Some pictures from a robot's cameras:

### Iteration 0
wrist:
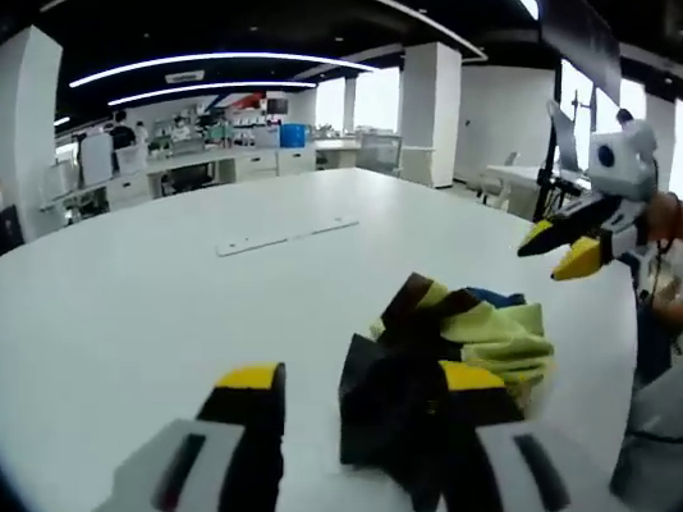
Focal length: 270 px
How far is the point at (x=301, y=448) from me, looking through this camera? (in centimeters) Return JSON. {"estimate_cm": 16.1}
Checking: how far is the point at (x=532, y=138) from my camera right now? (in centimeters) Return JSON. {"estimate_cm": 349.8}
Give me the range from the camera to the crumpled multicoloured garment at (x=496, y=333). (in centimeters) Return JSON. {"estimate_cm": 16.8}

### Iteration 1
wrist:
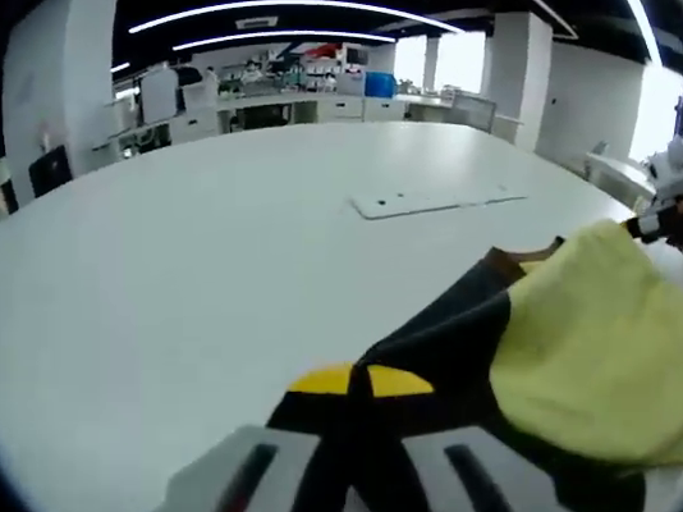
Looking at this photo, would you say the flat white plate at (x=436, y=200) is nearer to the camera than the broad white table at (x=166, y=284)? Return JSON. {"estimate": false}
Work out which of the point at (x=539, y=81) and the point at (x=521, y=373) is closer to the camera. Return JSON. {"estimate": "point at (x=521, y=373)"}
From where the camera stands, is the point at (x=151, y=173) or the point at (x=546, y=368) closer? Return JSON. {"estimate": "point at (x=546, y=368)"}

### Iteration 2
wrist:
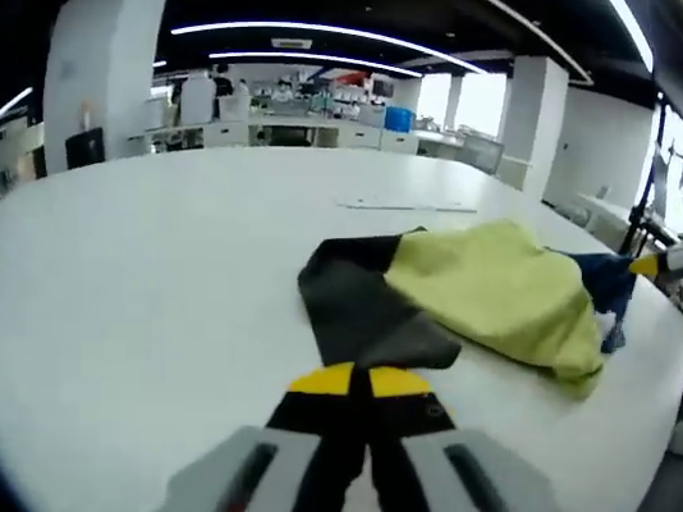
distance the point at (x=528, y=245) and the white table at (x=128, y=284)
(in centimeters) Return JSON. {"estimate_cm": 48.7}
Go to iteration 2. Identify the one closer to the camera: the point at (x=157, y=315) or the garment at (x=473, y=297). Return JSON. {"estimate": "point at (x=157, y=315)"}
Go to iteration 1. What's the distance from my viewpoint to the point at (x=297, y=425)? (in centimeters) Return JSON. {"estimate_cm": 7.0}
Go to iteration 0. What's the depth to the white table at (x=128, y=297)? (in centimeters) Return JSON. {"estimate_cm": 30.8}
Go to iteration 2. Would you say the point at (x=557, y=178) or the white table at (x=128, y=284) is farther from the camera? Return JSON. {"estimate": "point at (x=557, y=178)"}
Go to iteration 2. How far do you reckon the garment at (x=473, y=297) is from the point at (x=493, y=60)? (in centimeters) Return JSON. {"estimate_cm": 641.3}
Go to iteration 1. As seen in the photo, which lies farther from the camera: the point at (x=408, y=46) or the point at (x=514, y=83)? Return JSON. {"estimate": "point at (x=408, y=46)"}
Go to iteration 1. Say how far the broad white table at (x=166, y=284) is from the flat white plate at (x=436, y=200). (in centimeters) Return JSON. {"estimate_cm": 31.7}
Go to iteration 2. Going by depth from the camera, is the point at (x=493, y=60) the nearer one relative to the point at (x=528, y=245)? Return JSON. {"estimate": false}
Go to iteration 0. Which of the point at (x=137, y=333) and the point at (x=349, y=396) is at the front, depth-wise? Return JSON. {"estimate": "point at (x=349, y=396)"}
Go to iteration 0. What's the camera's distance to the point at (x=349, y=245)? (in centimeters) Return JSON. {"estimate_cm": 47.6}
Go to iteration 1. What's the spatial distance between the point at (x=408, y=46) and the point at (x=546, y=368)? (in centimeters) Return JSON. {"estimate_cm": 755.9}
